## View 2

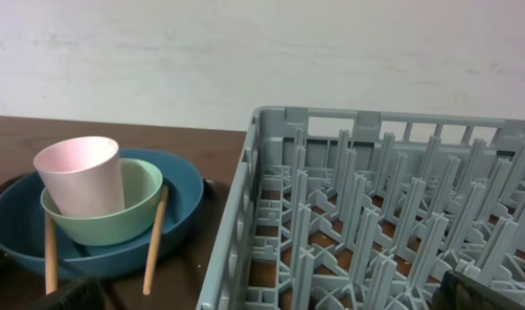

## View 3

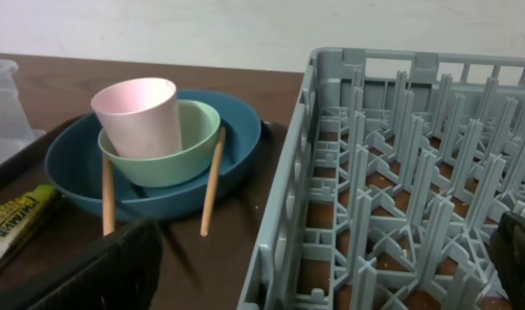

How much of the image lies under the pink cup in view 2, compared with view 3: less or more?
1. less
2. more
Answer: 1
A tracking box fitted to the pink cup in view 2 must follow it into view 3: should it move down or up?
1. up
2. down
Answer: 1
